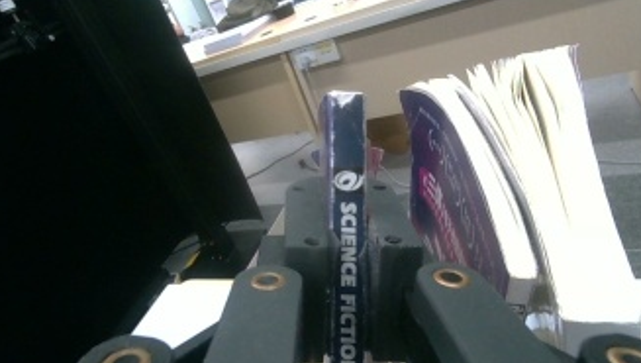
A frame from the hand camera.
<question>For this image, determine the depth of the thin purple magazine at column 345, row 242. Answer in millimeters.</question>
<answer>Approximately 85 mm.</answer>
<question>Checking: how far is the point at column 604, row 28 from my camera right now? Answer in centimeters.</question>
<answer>Approximately 127.7 cm.</answer>
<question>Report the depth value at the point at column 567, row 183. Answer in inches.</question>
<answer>Approximately 5.9 in.</answer>
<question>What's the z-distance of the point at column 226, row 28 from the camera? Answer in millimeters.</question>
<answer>Approximately 1859 mm.</answer>
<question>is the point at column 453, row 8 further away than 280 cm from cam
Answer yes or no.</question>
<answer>No.</answer>
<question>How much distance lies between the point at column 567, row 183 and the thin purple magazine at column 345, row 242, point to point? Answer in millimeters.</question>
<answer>Approximately 103 mm.</answer>
